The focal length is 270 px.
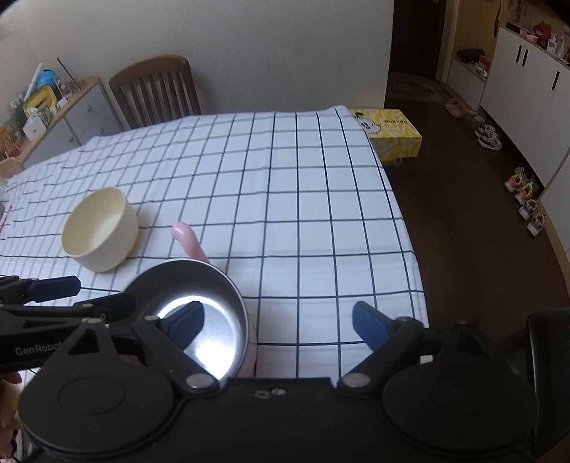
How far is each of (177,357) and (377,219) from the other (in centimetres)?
28.3

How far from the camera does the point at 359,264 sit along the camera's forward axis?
0.272 metres

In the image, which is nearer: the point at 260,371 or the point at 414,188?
the point at 260,371

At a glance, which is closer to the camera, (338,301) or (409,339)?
(409,339)

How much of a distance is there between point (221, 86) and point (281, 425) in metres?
1.196

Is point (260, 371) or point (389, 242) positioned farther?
point (389, 242)

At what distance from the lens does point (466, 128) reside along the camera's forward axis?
1.611m

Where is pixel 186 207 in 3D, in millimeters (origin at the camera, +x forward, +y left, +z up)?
(340, 127, 47)

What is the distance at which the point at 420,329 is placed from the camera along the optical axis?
0.080m

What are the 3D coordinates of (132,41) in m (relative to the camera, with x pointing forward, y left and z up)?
(0.731, 0.613, 0.836)

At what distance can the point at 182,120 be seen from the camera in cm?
47.6

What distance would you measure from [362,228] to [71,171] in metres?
0.604

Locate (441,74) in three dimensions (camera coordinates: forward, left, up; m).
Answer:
(1.957, -1.666, 1.740)

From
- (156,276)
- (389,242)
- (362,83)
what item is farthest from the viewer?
(362,83)

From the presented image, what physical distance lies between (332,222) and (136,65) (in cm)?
108.9

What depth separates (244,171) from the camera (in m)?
0.366

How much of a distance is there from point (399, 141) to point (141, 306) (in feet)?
3.451

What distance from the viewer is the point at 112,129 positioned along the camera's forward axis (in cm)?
101.7

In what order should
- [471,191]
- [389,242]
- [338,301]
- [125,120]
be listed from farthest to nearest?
[471,191], [125,120], [389,242], [338,301]

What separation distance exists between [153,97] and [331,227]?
1115 mm

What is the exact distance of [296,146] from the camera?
0.390m

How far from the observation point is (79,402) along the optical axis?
37mm

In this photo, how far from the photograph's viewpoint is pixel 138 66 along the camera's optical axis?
804 millimetres
